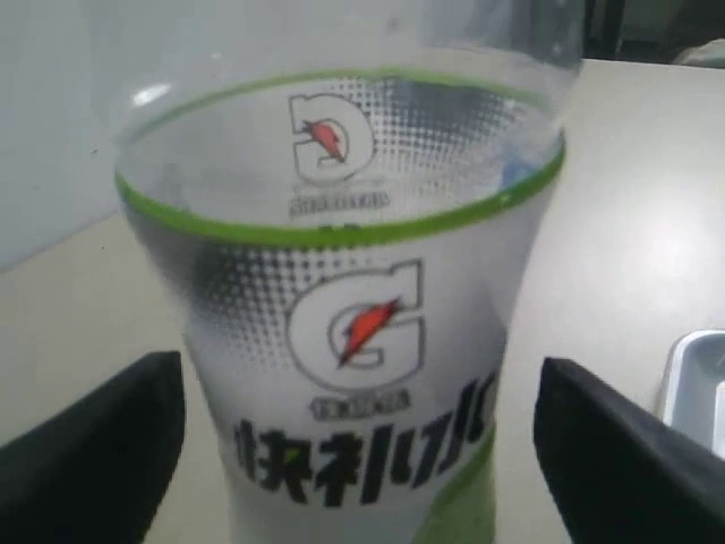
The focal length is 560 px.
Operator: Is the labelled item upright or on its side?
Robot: It is standing upright.
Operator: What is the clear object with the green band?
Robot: It is a transparent plastic drink bottle with a Gatorade-style label.
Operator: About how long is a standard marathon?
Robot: A standard marathon is about 42.2 kilometres long.
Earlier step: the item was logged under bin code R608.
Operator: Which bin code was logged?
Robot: The logged bin code was R608.
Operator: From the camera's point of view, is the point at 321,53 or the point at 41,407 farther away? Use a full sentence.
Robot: When the point at 41,407 and the point at 321,53 are compared by camera distance, the farther is the point at 321,53.
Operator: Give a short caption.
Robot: Close-up between two dark gripper fingers
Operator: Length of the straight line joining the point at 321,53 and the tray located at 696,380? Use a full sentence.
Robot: From the point at 321,53 to the tray located at 696,380 it is 0.425 metres.
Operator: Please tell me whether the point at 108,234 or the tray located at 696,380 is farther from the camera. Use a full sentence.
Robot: For the point at 108,234 versus the tray located at 696,380, the deeper object is the point at 108,234.
